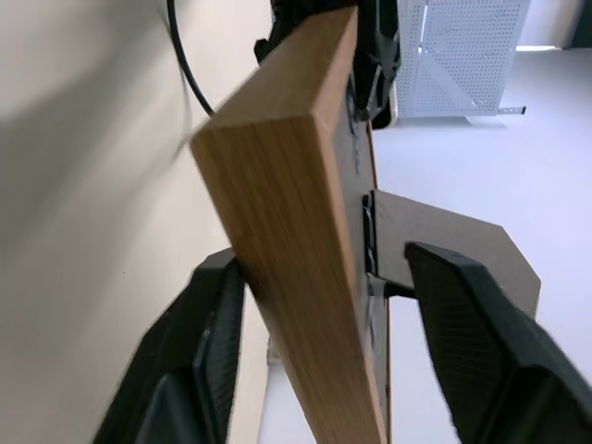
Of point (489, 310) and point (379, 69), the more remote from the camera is point (379, 69).
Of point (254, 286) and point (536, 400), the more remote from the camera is point (254, 286).
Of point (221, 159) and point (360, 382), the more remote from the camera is point (360, 382).
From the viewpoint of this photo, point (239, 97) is 8.2 centimeters away.
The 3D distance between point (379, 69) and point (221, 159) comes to 10.4 centimeters.
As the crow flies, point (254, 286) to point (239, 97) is 4.4 centimeters.
